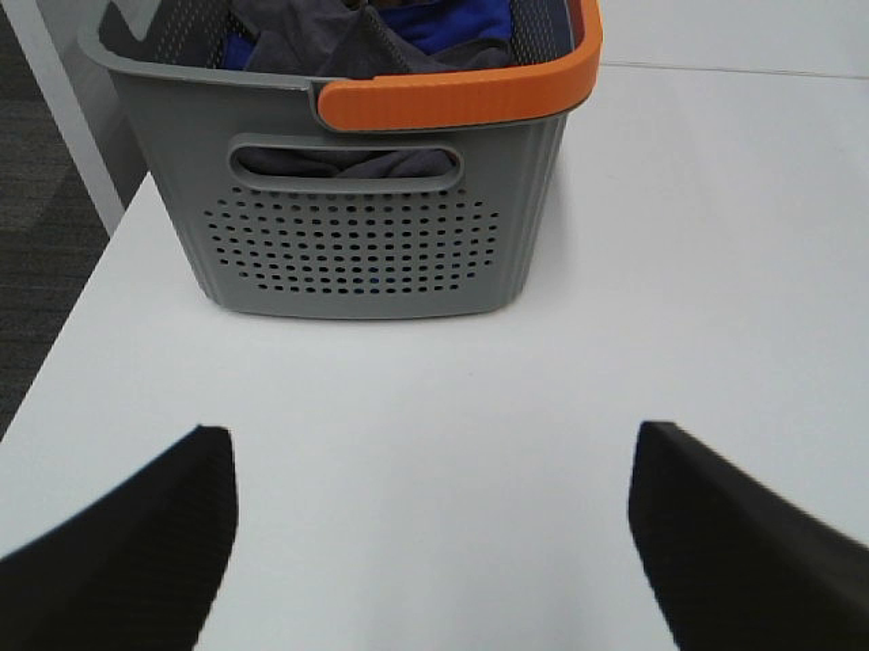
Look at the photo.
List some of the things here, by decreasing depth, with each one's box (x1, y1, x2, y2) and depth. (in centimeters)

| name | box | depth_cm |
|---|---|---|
| blue cloth | [221, 33, 255, 71] | 54.5 |
| dark gray cloth | [234, 0, 511, 179] | 52.0 |
| gray plastic laundry basket | [79, 0, 599, 319] | 40.0 |

